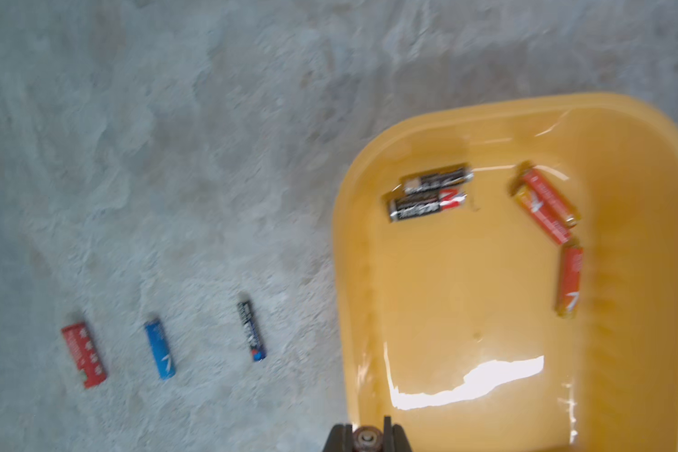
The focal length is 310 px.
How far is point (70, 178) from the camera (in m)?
0.22
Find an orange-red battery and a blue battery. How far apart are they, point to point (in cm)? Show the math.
Orange-red battery: at (533, 205), depth: about 18.9 cm
Blue battery: at (153, 328), depth: about 22.4 cm
Gap across the image: about 27.2 cm
Depth gap = 22.4 - 18.9 = 3.5 cm
Distance = sqrt(gap across the image^2 + depth gap^2) = sqrt(27.2^2 + 3.5^2) = 27.4 cm
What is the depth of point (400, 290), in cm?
20.9
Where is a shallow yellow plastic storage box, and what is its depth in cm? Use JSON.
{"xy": [542, 407], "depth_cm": 21.3}
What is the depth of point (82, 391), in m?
0.25
